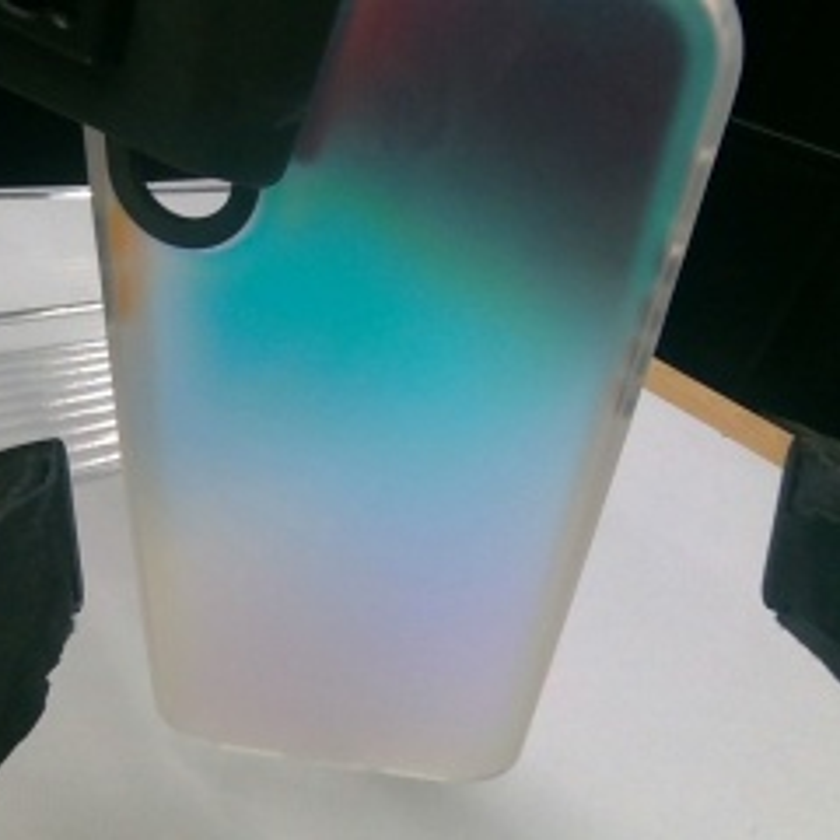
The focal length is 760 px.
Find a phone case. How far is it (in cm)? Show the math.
Position in the image: (379, 358)
Endpoints: (112, 256), (626, 420)
Span in the image = √((626 − 112)² + (420 − 256)²) = 540 px
Real span ≈ 7.6 cm
Distance = focal length × real span / span in the image = 760 × 7.6 / 540 = 10.7 cm
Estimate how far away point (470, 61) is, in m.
0.087
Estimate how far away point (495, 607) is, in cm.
13.0
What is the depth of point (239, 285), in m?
0.102
